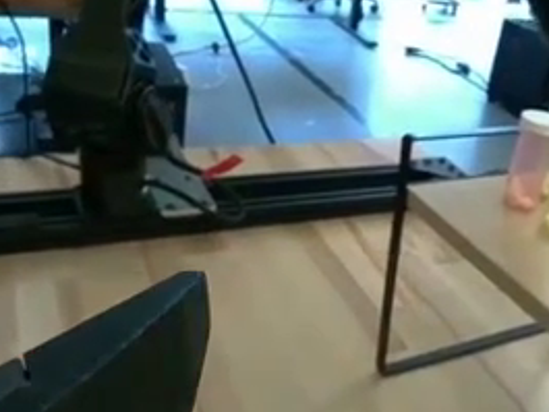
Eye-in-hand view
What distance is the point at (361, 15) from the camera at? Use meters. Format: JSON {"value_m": 4.853}
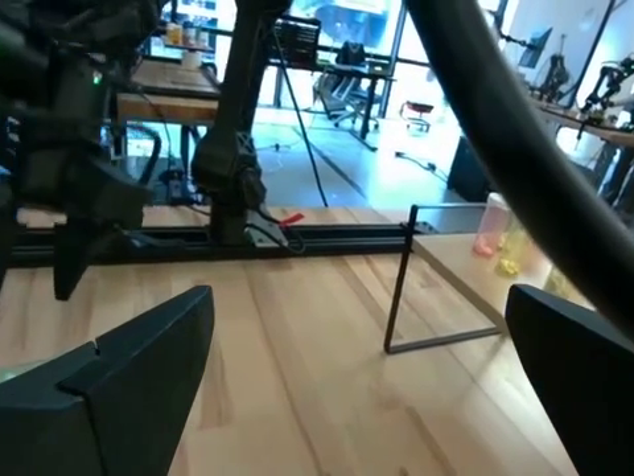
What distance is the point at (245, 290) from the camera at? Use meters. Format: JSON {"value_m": 0.568}
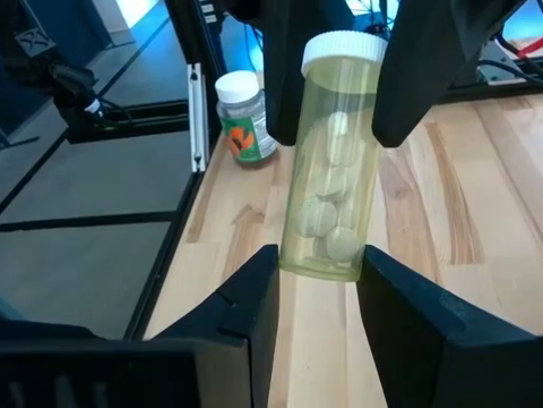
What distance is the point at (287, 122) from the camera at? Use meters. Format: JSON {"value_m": 0.109}
